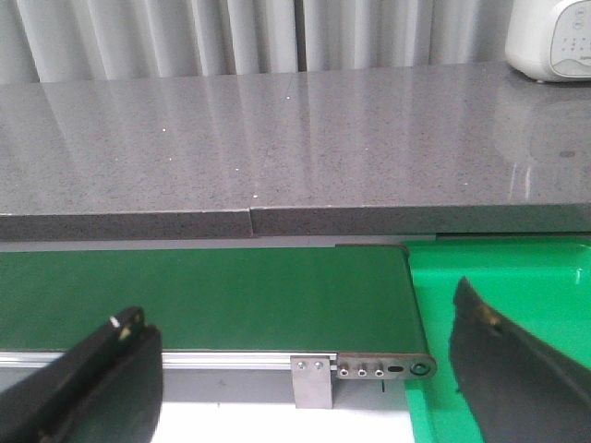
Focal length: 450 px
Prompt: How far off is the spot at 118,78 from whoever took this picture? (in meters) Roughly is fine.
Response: approx. 1.12m

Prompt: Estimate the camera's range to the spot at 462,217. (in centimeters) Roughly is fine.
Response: approx. 53cm

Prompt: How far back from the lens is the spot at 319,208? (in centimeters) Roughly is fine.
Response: approx. 54cm

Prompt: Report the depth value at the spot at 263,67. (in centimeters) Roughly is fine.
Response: approx. 110cm

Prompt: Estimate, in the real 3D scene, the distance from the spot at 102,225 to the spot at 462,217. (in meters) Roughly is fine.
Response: approx. 0.43m

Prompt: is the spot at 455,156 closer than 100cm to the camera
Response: yes

